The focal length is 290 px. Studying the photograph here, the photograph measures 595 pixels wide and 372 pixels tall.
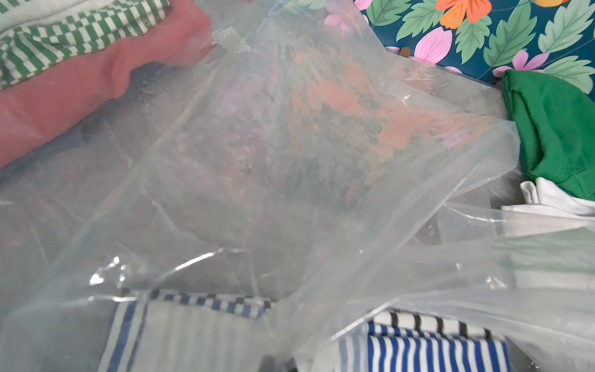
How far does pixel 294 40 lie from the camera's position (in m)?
0.348

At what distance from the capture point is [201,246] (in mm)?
206

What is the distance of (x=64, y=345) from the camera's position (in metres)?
0.159

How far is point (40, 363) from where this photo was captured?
0.501 ft

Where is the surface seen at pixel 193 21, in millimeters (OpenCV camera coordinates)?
(-93, -136, 262)

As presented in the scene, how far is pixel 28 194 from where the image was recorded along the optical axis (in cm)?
19.2

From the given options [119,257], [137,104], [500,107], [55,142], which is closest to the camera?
[119,257]

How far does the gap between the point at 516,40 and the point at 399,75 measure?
6.13 inches

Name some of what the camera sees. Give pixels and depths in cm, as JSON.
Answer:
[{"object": "vacuum bag", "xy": [285, 166], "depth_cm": 25.8}]

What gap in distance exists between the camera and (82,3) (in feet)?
0.745

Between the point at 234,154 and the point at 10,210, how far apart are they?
0.512 ft

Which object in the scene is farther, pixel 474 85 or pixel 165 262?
pixel 474 85

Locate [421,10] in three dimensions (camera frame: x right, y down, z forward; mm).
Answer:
(150, -199, 372)

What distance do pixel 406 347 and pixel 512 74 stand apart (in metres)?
0.358

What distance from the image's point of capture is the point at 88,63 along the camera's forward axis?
199 mm

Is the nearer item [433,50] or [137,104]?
[137,104]

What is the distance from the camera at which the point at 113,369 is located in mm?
157

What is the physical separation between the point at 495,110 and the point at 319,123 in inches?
9.59
